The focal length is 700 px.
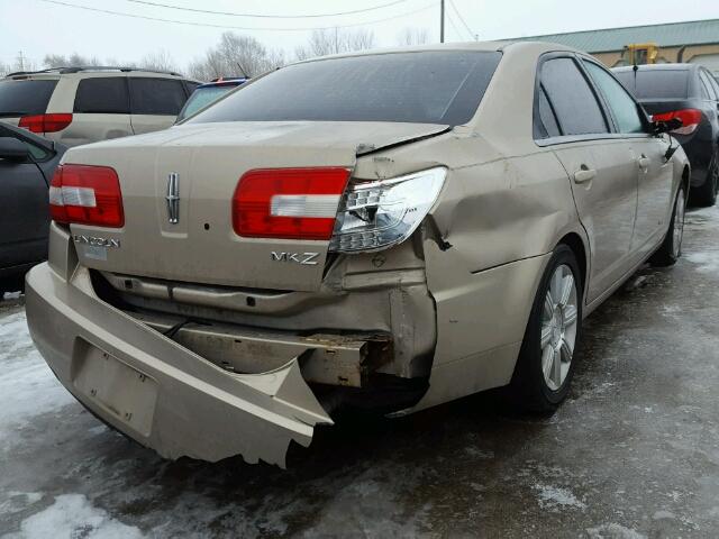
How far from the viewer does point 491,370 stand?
2.37 m

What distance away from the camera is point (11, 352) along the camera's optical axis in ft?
12.6

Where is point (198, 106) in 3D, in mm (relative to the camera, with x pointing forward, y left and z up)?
(8680, 2011, 2039)

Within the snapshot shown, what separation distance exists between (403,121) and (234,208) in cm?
75

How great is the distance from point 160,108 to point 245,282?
26.1 feet

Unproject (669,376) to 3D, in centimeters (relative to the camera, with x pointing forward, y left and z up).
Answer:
(322, -143, -50)

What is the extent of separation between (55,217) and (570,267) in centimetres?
204

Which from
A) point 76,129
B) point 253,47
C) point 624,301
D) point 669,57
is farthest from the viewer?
point 253,47

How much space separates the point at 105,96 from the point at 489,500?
7967 millimetres

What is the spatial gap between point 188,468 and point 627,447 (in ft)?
5.37

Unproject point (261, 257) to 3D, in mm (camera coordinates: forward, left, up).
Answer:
(2053, 290, 35)

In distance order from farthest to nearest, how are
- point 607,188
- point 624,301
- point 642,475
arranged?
point 624,301 → point 607,188 → point 642,475

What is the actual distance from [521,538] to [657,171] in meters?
2.88

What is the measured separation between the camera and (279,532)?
7.07ft

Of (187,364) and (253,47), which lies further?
(253,47)

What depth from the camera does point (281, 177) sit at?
2018 mm

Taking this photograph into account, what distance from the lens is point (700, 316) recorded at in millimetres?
4066

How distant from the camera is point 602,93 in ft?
12.4

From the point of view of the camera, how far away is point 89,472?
2568 mm

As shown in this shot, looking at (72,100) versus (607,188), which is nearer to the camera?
(607,188)

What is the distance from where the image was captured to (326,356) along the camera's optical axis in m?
2.04

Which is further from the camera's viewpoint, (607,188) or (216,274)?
(607,188)

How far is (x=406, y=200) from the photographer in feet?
6.61
